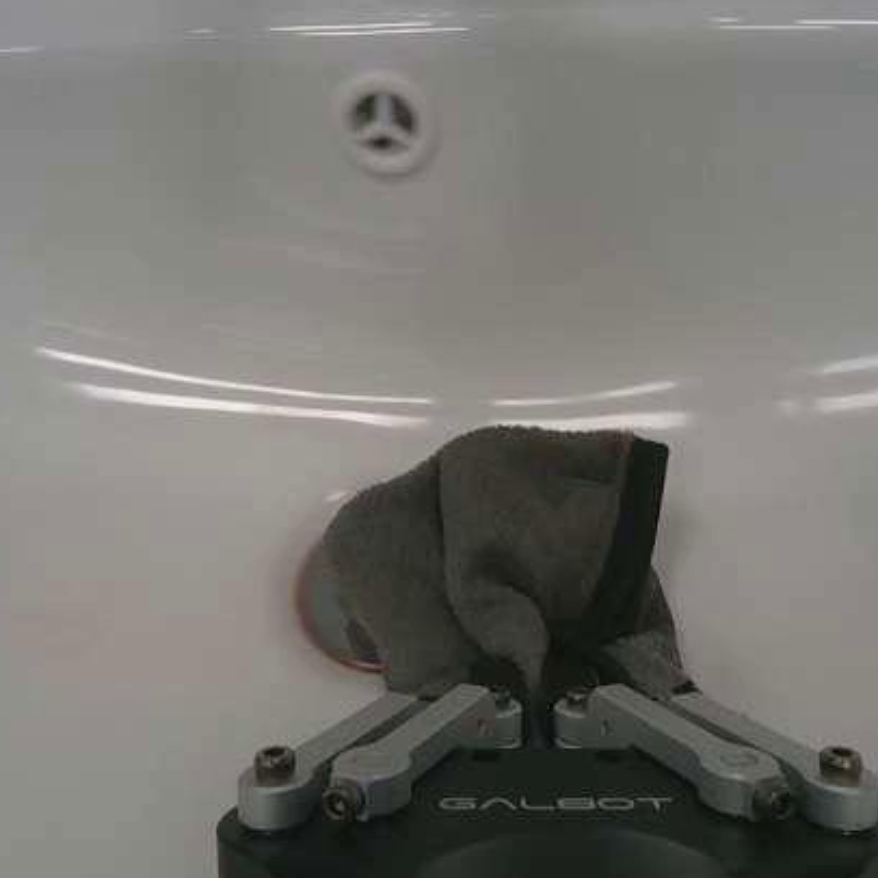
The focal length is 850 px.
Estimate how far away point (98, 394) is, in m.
0.292
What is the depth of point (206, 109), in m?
0.244
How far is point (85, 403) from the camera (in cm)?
29.2
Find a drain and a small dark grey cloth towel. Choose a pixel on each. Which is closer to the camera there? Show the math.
Drain: at (388, 117), depth: about 23.8 cm
Small dark grey cloth towel: at (491, 567), depth: about 19.2 cm
Comparison: 19.2 < 23.8
Closer: small dark grey cloth towel
